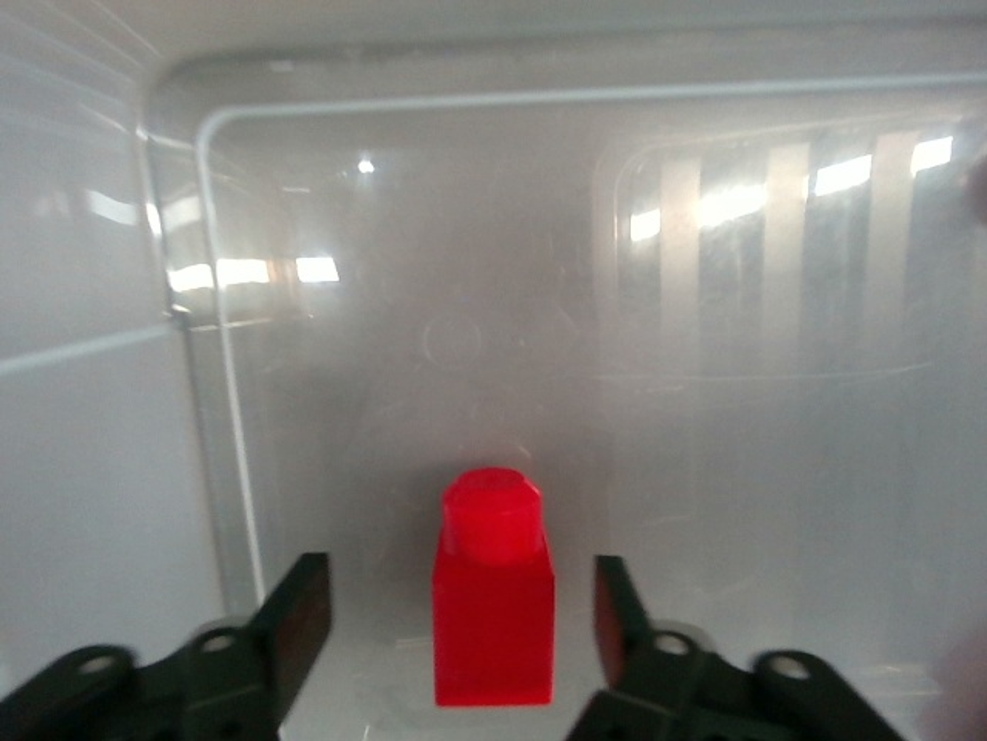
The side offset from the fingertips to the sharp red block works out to 0.9 cm right.
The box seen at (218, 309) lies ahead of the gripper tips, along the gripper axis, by 1.6 cm.
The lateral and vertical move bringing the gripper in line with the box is 7.1 cm left and 8.1 cm up.
